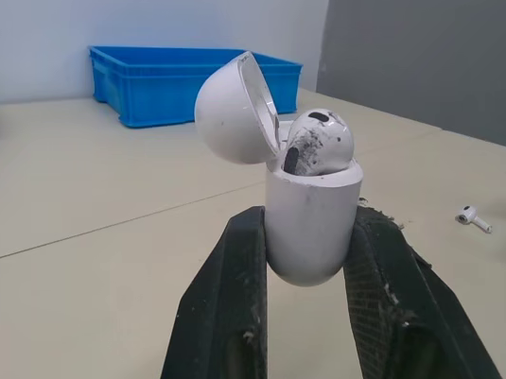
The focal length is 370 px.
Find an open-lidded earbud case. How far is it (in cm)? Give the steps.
Position in the image: (313, 219)
Edge pixels: (231, 60), (341, 265)
Apparent size = √((341 - 231)² + (265 - 60)²) = 233 px
Actual size ≈ 5.0 cm
Depth = focal length · actual size / apparent size = 370 · 5.0 / 233 = 7.9 cm
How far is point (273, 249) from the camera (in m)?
0.082
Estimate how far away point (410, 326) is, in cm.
5.8
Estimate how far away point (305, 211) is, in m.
0.074
